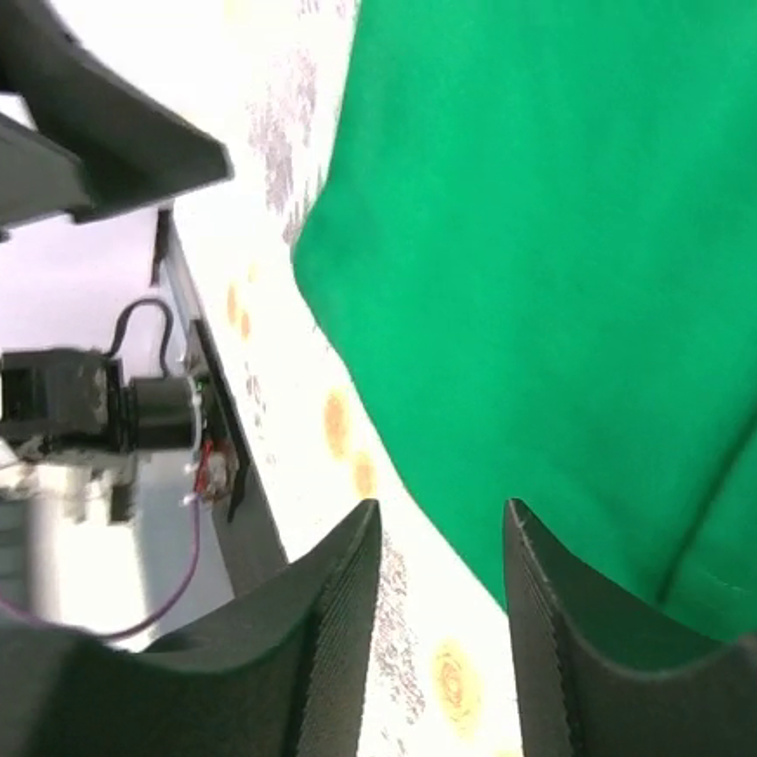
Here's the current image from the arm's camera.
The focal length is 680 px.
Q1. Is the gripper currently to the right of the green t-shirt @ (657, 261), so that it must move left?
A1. no

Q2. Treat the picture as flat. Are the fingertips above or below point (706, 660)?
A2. above

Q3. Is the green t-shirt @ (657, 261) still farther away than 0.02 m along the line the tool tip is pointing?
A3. yes

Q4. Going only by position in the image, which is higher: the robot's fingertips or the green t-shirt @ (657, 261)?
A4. the green t-shirt @ (657, 261)

